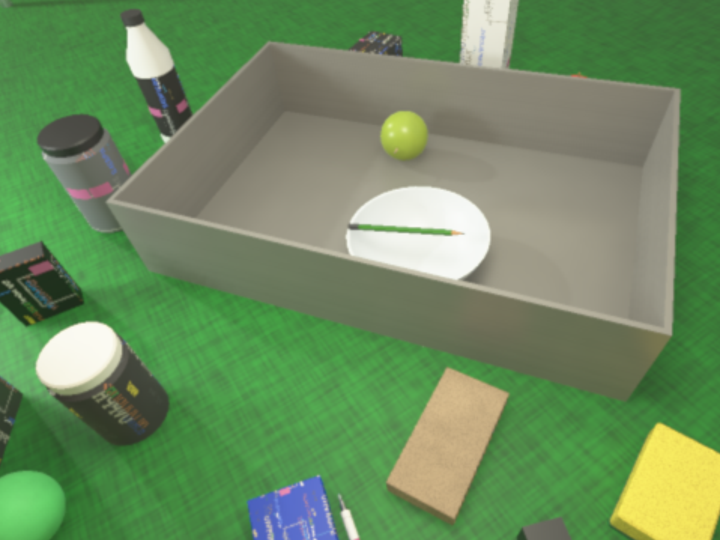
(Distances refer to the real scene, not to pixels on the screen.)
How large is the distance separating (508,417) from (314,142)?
0.55m

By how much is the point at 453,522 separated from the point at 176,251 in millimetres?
435

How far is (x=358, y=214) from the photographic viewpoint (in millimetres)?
648

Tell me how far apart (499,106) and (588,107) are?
4.79 inches

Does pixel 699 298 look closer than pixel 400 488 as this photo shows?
No

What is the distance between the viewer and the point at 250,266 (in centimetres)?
58.6

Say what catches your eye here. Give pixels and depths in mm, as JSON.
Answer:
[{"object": "bottle", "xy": [155, 75], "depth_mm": 797}, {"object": "bowl", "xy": [423, 247], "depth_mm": 664}, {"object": "ball", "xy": [17, 513], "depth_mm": 423}]

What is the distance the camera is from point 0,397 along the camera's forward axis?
541 mm

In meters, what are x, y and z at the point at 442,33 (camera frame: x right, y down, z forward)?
(0.171, -0.483, 1.071)

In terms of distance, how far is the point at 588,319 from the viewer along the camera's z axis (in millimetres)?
439

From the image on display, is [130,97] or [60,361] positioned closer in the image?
[60,361]

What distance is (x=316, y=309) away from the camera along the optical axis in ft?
1.97

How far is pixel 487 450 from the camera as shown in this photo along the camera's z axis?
1.586ft

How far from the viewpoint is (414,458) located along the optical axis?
1.517 ft

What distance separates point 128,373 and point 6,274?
0.784 feet

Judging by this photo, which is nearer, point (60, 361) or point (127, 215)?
point (60, 361)

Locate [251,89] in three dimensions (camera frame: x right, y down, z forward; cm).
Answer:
(-16.7, -27.9, 81.3)

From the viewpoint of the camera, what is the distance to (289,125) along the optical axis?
88.9cm
